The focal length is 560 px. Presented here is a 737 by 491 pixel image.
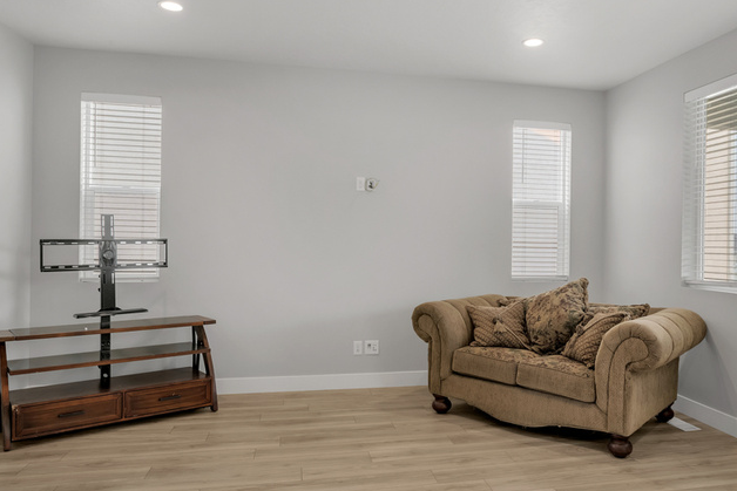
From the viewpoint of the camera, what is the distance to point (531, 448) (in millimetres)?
3246

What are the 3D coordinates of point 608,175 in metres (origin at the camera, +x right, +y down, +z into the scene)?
(2.18, -0.64, 4.86)

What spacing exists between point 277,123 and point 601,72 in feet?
8.69

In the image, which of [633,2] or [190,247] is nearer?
[633,2]

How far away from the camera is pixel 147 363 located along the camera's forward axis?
4497mm

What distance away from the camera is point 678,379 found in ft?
12.7

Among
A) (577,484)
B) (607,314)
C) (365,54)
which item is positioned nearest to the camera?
(577,484)

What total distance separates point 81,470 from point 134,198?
2059 millimetres

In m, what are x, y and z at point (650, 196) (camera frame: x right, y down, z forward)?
(2.25, -0.39, 4.22)

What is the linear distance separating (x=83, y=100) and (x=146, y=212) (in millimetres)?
932

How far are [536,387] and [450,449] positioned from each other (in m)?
0.67

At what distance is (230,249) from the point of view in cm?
454

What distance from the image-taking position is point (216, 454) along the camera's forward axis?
3.29m

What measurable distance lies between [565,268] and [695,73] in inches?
75.7

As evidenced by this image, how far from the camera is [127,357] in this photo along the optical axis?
155 inches

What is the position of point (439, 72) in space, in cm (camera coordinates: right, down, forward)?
(60, -143, 458)

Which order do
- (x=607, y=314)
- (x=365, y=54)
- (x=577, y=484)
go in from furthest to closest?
(x=365, y=54) → (x=607, y=314) → (x=577, y=484)

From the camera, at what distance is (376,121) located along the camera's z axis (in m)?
4.69

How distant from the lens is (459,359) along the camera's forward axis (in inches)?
153

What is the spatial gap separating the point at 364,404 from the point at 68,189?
2.70 metres

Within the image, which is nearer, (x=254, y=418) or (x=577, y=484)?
(x=577, y=484)

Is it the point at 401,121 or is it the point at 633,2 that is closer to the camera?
the point at 633,2

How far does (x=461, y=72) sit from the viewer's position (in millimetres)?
4544
